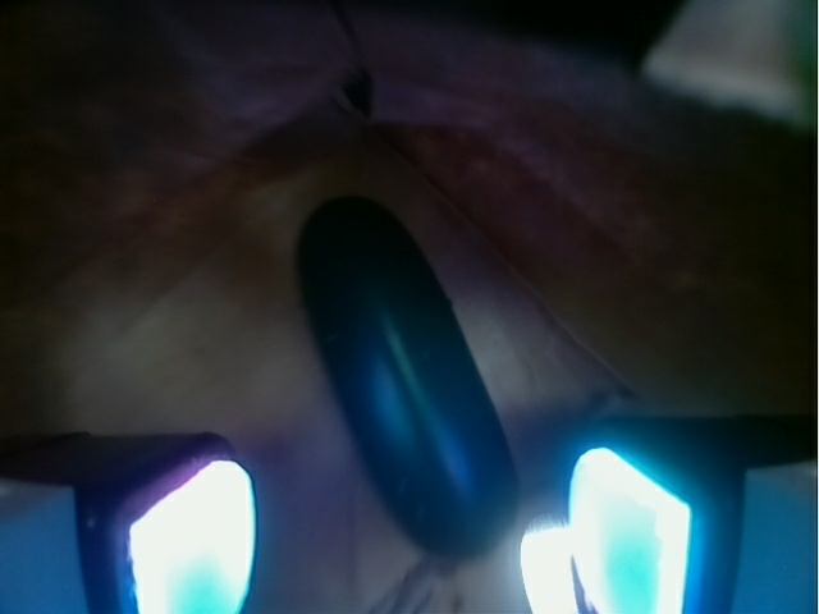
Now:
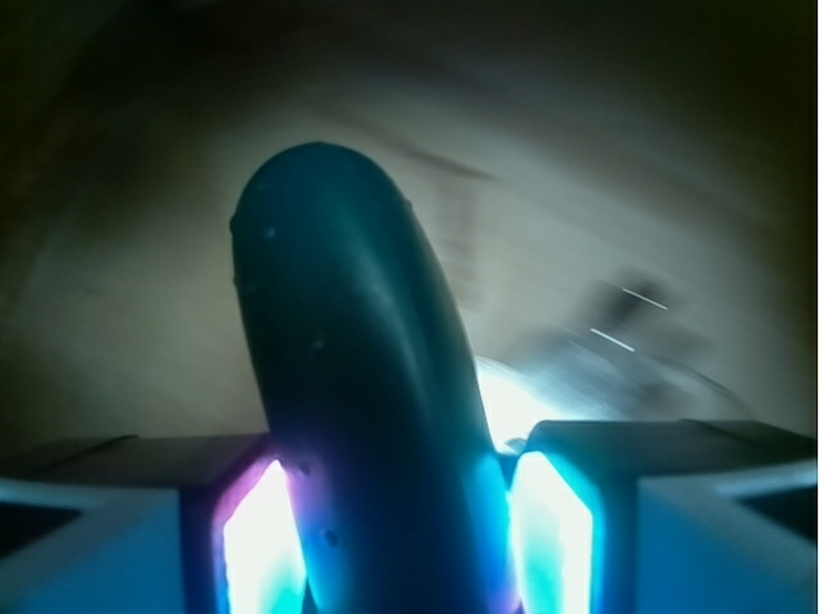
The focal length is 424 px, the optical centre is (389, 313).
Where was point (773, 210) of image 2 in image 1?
out of view
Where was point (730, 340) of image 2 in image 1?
out of view
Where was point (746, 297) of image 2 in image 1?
out of view
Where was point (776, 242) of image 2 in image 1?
out of view
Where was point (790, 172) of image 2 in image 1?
out of view
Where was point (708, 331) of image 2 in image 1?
out of view
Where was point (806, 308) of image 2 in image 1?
out of view
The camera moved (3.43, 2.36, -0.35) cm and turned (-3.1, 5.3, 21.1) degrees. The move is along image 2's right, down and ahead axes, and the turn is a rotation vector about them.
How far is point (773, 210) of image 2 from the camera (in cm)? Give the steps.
Same point in image 1: out of view, so can't triangulate
Depth: about 10.8 cm
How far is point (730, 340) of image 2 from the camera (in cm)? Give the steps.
Same point in image 1: out of view, so can't triangulate
Depth: about 10.5 cm
